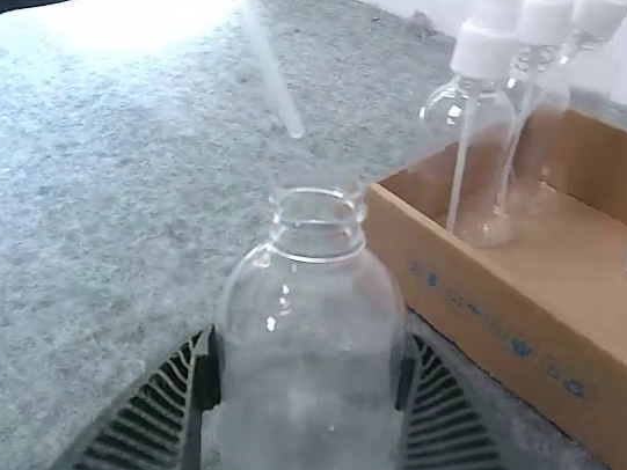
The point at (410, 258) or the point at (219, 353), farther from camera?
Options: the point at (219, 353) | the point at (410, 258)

the point at (410, 258)

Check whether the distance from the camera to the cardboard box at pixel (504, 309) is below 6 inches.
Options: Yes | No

No

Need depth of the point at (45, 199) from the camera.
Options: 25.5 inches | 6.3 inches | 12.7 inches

12.7 inches

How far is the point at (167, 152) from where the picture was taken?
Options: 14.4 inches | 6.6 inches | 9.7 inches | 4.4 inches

14.4 inches

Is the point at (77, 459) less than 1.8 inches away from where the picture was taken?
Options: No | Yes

No

